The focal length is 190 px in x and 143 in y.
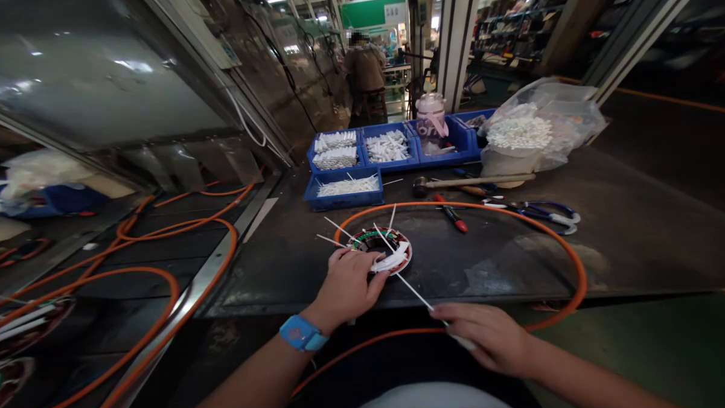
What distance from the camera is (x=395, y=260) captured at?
296 millimetres

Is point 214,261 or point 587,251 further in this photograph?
point 214,261

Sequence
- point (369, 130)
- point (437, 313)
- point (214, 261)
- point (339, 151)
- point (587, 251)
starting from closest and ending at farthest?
point (437, 313)
point (587, 251)
point (214, 261)
point (339, 151)
point (369, 130)

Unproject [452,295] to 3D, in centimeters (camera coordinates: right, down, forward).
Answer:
(14.6, 19.6, 28.8)

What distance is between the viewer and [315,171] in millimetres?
568

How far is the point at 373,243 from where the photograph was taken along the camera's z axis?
1.262 feet

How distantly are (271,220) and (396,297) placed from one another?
413mm

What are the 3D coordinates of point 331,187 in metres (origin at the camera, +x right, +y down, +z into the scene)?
(-0.086, -0.061, 0.549)

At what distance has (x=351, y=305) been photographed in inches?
9.38

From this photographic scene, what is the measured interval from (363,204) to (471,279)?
31.2 cm

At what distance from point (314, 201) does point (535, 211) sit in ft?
1.646

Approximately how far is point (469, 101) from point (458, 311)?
1223 mm

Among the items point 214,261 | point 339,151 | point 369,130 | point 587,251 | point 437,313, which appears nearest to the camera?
point 437,313

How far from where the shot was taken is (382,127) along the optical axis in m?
0.674

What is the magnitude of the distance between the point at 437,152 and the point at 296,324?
0.599 m

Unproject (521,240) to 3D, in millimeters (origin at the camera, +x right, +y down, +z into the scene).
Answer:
(310, 96, 331)

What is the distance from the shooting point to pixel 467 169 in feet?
1.883

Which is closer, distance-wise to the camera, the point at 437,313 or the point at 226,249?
the point at 437,313

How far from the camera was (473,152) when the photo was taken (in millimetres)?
502

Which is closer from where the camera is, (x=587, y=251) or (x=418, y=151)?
(x=587, y=251)

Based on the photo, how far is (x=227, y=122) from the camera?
1.838 feet

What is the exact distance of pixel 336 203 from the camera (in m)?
0.496

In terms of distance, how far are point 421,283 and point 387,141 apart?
0.539 metres
